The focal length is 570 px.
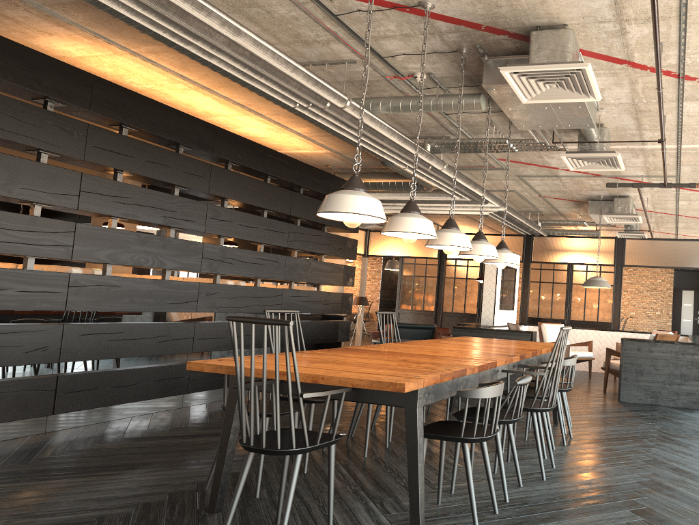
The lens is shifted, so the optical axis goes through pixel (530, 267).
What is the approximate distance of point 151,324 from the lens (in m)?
4.99

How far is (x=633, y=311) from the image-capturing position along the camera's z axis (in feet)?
53.5

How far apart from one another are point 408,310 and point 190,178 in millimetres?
8860

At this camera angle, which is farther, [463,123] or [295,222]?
[295,222]

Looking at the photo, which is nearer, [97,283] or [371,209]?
[371,209]

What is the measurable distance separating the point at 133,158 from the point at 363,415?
9.90 ft

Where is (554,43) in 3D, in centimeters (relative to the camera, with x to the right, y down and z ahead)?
(17, -153, 388)

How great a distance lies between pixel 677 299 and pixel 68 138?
54.3ft

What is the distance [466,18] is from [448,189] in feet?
13.9

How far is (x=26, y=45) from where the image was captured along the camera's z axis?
481cm

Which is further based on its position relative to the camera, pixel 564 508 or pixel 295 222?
pixel 295 222

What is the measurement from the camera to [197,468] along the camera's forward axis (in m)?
3.61

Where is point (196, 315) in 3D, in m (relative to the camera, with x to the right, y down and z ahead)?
(-3.24, 0.46, 5.53)

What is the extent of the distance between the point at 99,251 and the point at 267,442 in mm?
3108

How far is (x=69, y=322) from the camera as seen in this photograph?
172 inches

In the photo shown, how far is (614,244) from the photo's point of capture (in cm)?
1180

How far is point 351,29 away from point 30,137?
237 cm

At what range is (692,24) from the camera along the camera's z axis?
12.5ft

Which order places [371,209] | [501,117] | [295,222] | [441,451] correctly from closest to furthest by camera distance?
[371,209], [441,451], [501,117], [295,222]

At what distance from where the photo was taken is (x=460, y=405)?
253 inches

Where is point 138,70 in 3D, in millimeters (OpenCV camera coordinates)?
(-3590, -1815, 5210)

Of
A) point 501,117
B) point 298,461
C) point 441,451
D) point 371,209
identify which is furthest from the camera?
point 501,117

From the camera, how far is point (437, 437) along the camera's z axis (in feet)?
9.58
